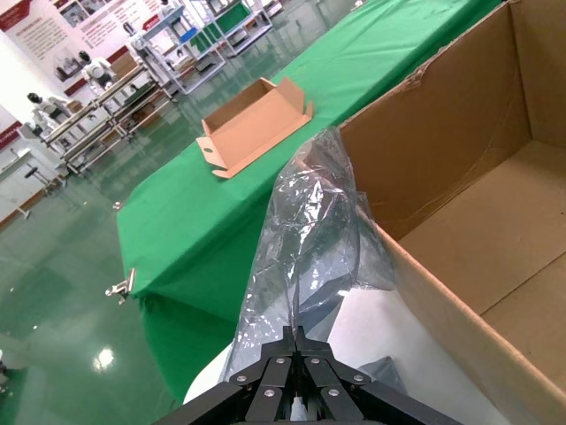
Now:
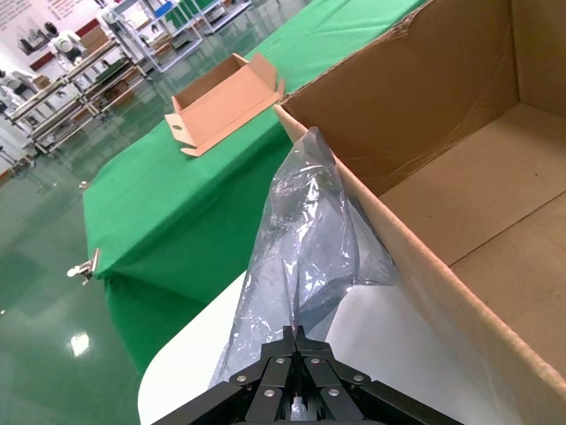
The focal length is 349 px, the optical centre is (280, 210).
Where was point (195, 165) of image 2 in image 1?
[226, 186]
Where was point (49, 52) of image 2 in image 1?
[82, 78]
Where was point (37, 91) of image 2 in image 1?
[70, 115]
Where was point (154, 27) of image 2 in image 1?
[179, 51]
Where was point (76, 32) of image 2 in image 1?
[107, 59]
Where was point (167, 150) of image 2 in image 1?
[198, 171]
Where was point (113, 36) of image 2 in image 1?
[141, 62]
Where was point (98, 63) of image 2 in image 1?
[127, 87]
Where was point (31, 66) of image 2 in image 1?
[65, 92]
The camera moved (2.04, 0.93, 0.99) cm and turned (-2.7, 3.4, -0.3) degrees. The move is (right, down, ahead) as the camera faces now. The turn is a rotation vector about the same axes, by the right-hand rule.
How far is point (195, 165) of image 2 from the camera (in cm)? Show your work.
Match in image 1: (226, 186)
Lens distortion: small
Without the rotation = (226, 186) rotated by (2.7, -3.4, 0.3) degrees = (204, 169)
Parallax in x = 204 - 195 = 9 px, too small to triangulate
Estimated depth ≈ 77.4 cm
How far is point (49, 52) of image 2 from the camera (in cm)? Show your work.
Match in image 1: (82, 78)
Lens distortion: small
Without the rotation = (82, 78) rotated by (2.7, -3.4, 0.3) degrees = (50, 52)
Parallax in x = 50 - 49 = 1 px, too small to triangulate
Estimated depth ≈ 670.7 cm
